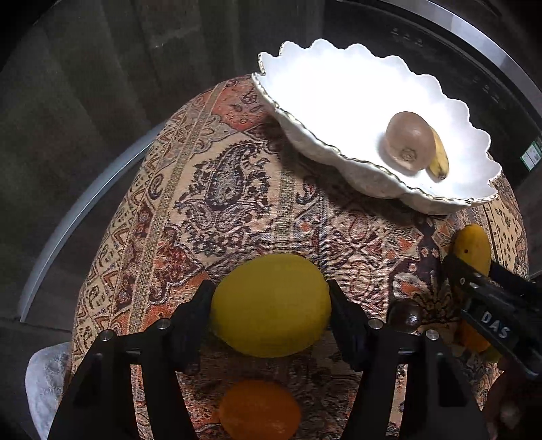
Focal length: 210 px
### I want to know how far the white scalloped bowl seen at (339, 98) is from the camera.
roughly 21.4 cm

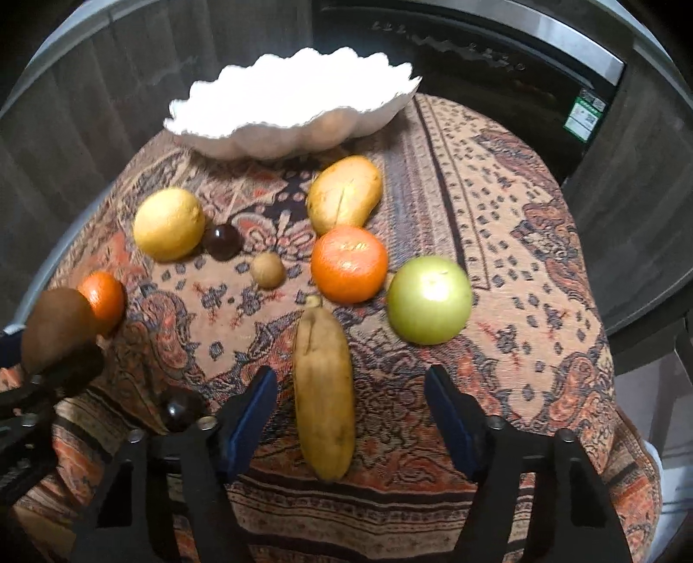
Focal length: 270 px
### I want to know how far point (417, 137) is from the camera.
roughly 25.6 cm

